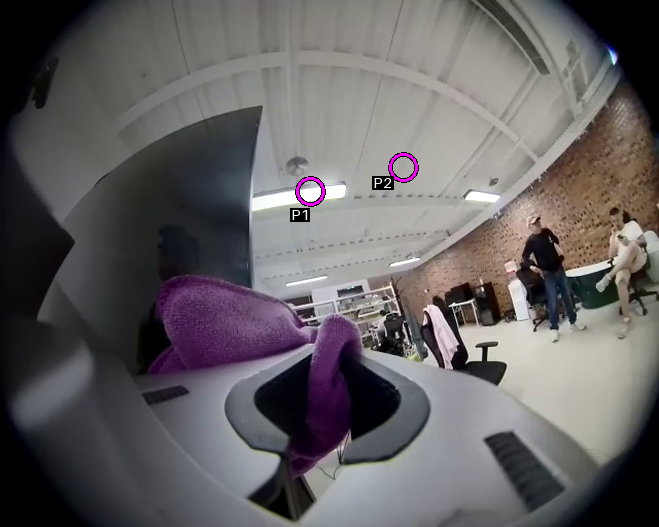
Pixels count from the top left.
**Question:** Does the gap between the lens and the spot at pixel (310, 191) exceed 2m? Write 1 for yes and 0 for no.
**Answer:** 0

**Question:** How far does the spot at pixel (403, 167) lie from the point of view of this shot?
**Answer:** 1.65m

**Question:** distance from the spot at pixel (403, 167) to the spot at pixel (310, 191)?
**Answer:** 1.25m

